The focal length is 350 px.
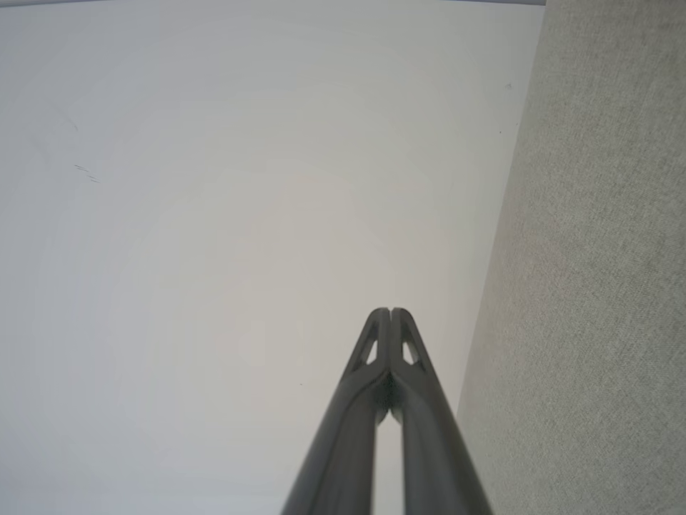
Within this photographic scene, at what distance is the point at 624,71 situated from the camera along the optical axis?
164 mm

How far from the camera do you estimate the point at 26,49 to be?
0.523 m

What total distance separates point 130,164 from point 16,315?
13.83 inches

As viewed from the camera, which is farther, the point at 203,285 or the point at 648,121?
the point at 203,285

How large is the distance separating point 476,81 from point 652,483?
51.8 centimetres

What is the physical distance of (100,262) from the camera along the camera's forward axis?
60.8 cm

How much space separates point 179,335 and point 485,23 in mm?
686

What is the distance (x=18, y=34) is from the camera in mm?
517

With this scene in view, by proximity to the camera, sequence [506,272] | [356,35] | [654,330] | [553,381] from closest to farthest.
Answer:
[654,330], [553,381], [506,272], [356,35]

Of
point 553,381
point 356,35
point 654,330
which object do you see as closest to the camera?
point 654,330

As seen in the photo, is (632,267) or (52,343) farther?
(52,343)

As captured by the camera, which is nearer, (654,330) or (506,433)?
(654,330)

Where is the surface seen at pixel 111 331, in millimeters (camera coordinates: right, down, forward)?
(-396, 129, 644)

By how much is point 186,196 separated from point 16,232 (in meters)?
0.281

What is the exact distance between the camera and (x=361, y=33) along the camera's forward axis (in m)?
0.494

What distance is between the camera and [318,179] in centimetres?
54.9

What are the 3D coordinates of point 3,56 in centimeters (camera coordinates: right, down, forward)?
(-45.8, -27.0, 52.4)

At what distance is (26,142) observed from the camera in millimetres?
560

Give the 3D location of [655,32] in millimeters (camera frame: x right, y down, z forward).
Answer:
(141, -103, 145)

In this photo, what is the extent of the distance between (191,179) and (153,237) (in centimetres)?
11.4

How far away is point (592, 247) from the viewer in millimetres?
182

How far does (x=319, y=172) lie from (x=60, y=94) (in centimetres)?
36.8

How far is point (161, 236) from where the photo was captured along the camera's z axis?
1.939ft
